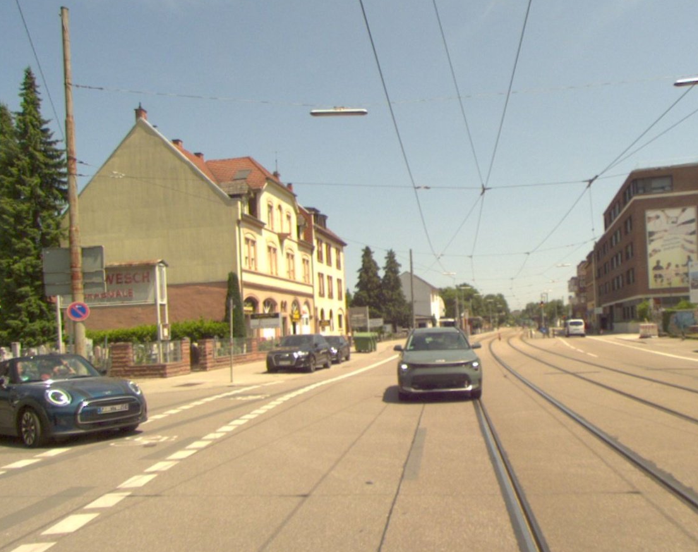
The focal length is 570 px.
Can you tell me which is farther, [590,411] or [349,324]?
[349,324]

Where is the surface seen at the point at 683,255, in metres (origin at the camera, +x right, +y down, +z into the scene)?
(35.25, -2.18, 56.39)

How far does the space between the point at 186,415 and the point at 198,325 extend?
2514cm

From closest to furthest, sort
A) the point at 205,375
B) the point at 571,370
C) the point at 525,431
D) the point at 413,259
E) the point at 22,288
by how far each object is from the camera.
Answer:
the point at 525,431 → the point at 571,370 → the point at 205,375 → the point at 22,288 → the point at 413,259

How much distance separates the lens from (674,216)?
57.1m

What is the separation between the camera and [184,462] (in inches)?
310

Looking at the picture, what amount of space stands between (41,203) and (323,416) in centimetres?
3612

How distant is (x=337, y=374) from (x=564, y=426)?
16.0 meters

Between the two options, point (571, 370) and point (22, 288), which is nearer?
point (571, 370)

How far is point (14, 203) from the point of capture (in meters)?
39.0

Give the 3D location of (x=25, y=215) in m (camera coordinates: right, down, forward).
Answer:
(-19.60, -3.52, 39.43)

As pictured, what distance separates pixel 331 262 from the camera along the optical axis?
5980 cm

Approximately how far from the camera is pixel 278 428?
1033cm

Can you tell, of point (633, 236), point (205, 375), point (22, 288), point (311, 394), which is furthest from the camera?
point (633, 236)

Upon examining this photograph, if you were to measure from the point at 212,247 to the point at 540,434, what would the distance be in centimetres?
3332

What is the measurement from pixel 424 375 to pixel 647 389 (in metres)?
5.07

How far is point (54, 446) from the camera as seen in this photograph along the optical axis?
346 inches

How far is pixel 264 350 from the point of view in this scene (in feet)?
109

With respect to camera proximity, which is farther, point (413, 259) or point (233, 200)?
point (413, 259)

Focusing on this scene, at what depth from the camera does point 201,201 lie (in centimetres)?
3951

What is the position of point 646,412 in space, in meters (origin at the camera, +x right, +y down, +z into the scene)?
(5.11, 2.32, 9.04)

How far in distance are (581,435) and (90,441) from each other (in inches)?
286

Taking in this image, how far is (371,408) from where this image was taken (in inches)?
476
